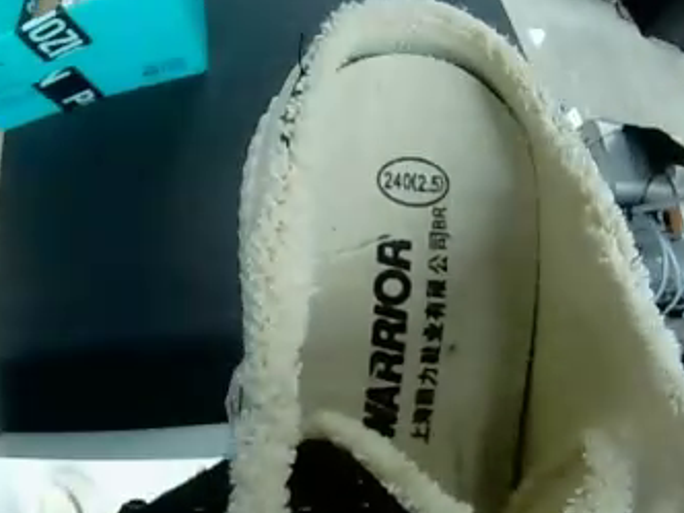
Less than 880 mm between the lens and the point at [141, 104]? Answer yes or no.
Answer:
yes
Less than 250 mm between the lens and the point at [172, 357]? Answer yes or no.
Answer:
no
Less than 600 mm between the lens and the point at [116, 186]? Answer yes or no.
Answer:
yes
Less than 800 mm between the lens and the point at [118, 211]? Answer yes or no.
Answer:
yes
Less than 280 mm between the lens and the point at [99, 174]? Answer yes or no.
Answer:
no
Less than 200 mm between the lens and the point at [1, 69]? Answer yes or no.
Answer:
no
